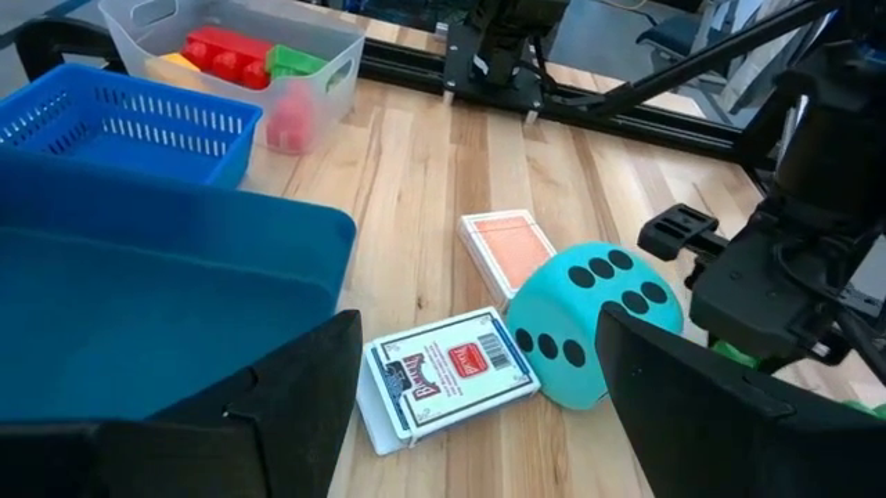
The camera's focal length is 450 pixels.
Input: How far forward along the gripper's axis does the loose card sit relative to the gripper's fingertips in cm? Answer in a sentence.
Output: Looking down the gripper's axis, the fingertips are behind the loose card by 25.0 cm.
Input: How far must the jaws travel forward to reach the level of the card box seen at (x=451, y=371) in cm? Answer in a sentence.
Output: In the pointing direction, the distance still to close between the jaws and the card box is 14.1 cm.
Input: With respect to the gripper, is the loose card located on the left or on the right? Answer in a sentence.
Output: Horizontally, the loose card is offset from the gripper to the right.
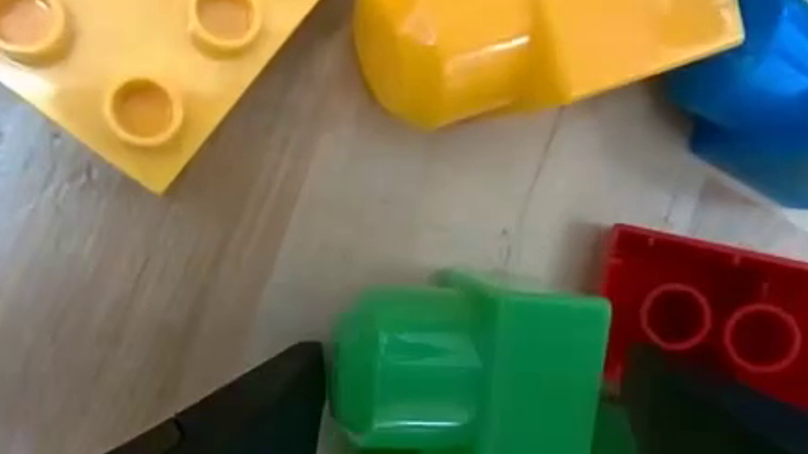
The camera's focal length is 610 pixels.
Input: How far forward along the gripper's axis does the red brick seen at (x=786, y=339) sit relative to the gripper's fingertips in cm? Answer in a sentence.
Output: Looking down the gripper's axis, the fingertips are behind the red brick seen at (x=786, y=339) by 0.6 cm.
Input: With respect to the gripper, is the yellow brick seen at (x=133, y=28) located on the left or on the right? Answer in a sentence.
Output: Horizontally, the yellow brick seen at (x=133, y=28) is offset from the gripper to the left.
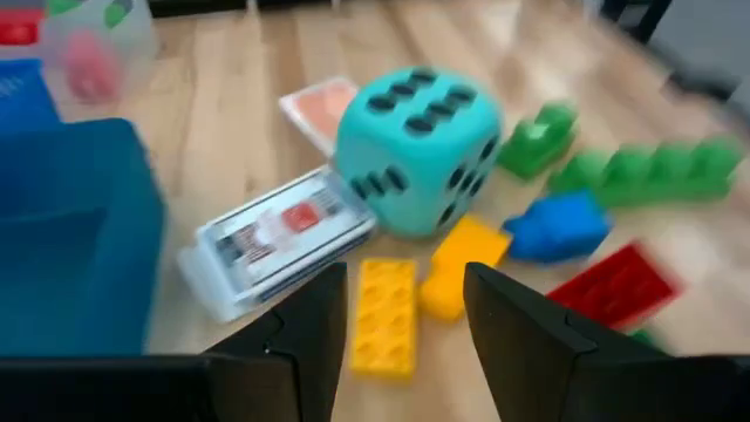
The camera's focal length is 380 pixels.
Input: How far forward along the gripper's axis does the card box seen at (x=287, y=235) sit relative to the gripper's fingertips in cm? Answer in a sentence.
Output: Looking down the gripper's axis, the fingertips are behind the card box seen at (x=287, y=235) by 12.3 cm.
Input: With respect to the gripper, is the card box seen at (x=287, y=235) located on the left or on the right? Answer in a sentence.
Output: Horizontally, the card box seen at (x=287, y=235) is offset from the gripper to the left.
